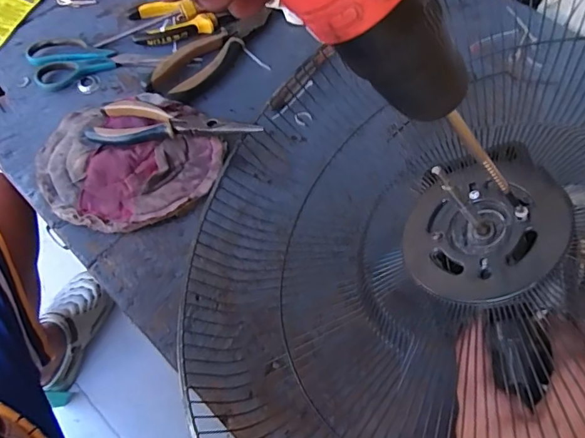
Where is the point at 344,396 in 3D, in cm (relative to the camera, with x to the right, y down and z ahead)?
(4.3, 14.9, 38.5)

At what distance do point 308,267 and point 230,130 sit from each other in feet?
0.521

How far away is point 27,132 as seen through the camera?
0.520m

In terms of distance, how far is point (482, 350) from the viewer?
12.28 inches

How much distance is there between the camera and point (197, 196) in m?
0.478

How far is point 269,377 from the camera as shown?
0.405 meters

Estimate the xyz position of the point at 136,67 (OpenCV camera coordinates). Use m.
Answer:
(-0.193, -0.188, 0.570)

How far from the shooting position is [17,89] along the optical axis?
0.552 m

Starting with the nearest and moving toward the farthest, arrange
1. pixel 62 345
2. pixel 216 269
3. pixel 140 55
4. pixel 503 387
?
pixel 503 387 < pixel 216 269 < pixel 140 55 < pixel 62 345

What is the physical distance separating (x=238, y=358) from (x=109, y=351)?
2.479ft

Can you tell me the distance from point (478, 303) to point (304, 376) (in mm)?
168

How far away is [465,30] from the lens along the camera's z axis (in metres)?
0.631

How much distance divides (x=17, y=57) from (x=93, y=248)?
0.307m

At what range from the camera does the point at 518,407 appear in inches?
11.54

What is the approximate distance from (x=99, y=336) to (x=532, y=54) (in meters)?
1.009

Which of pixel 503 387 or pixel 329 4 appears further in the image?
pixel 503 387

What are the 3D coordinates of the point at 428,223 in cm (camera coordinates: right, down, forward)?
(10.7, 0.4, 36.2)

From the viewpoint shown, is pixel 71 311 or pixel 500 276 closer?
pixel 500 276

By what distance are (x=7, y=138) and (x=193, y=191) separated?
0.228 m

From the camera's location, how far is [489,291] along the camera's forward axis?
307 millimetres

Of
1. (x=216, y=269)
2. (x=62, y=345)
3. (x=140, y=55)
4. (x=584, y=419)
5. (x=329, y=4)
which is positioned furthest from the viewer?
(x=62, y=345)

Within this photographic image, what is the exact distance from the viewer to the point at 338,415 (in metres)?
0.379

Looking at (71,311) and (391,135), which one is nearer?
(391,135)
